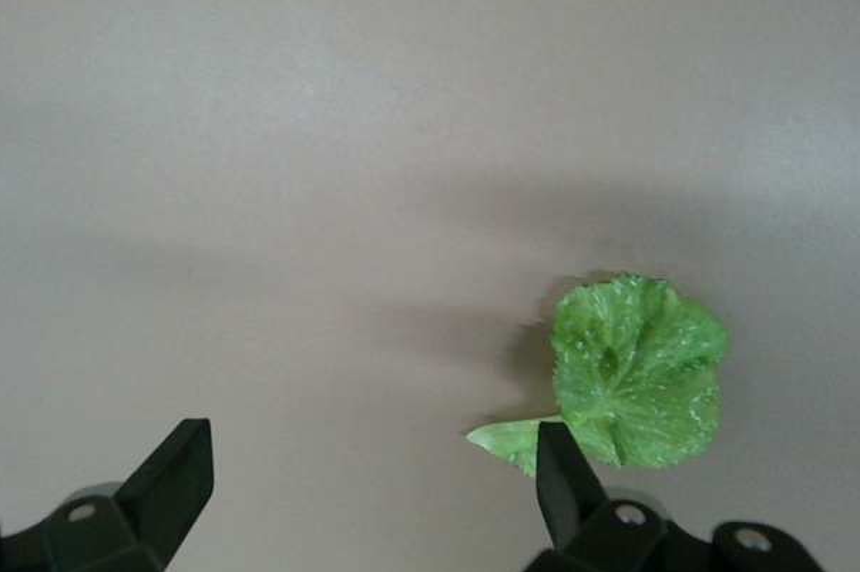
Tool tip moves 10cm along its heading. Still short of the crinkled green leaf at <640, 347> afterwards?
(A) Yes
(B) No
(A) Yes

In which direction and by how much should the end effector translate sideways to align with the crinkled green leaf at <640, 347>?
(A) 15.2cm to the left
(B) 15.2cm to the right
(B) 15.2cm to the right

